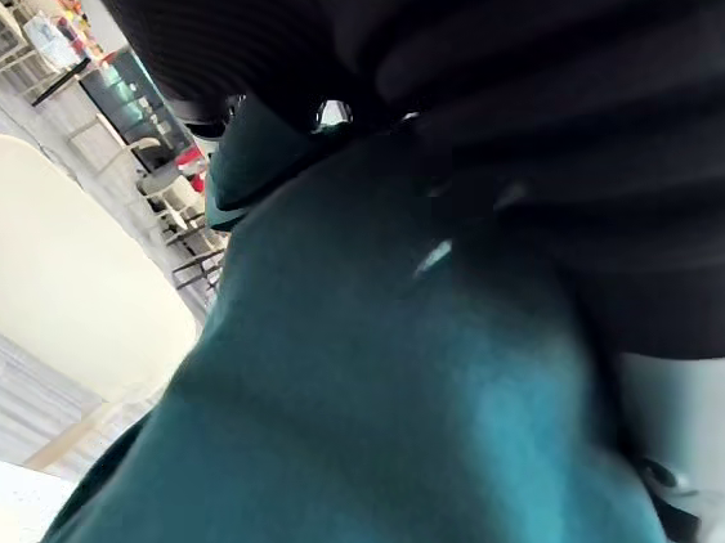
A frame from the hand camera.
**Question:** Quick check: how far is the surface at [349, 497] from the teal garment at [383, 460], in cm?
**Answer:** 0.8 cm

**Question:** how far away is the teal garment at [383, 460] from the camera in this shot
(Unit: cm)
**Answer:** 6.5 cm

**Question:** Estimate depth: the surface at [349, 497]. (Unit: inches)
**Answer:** 2.5 in

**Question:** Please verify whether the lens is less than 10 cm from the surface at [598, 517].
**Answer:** Yes

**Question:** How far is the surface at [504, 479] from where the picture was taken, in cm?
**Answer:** 6.1 cm

